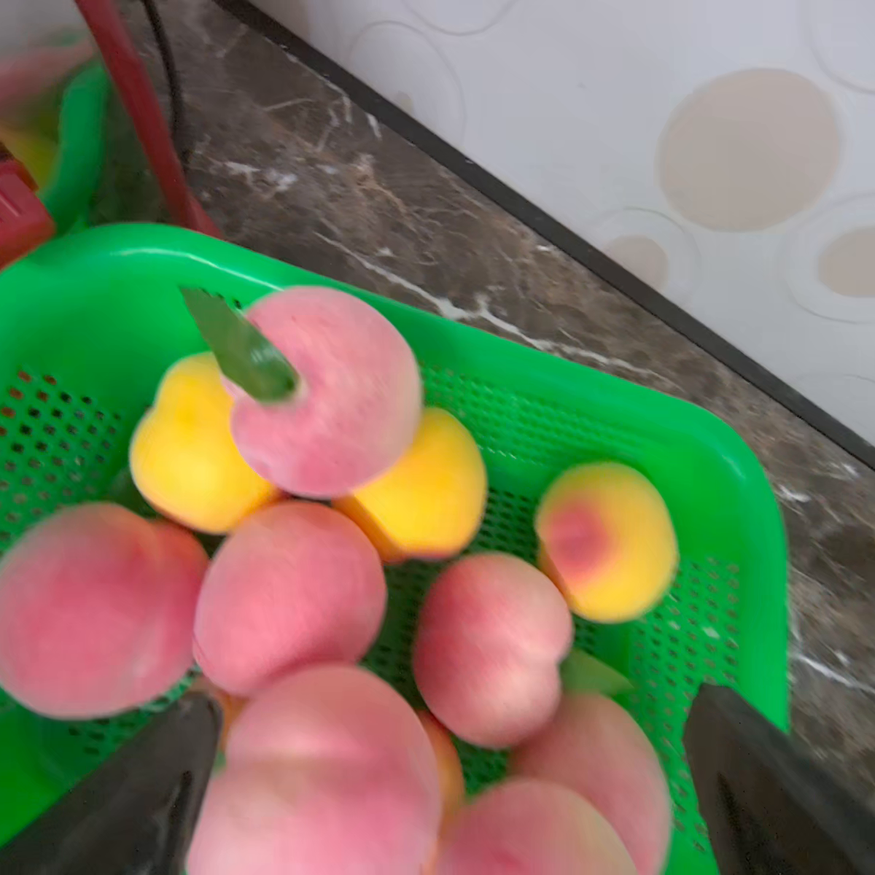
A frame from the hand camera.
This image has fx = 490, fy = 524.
- Quick one: depth of the bright green perforated plastic basket at (99, 266)?
- around 19.8 cm
- What lateral correction lines the TCP up with the bright green perforated plastic basket at (99, 266)?
- left: 14.6 cm
- In the wrist image, what vertical offset does the bright green perforated plastic basket at (99, 266) have from the end effector's pointing axis?
- up: 5.6 cm
